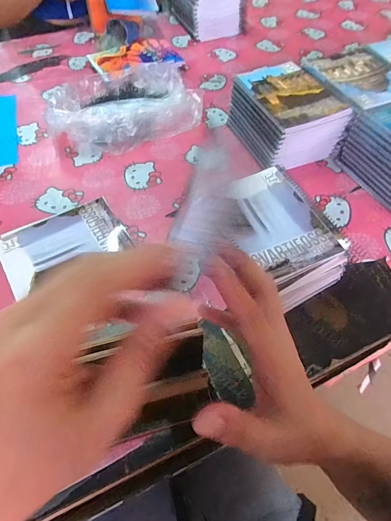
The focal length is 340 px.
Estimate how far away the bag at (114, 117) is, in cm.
76.7
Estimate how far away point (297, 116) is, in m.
0.64
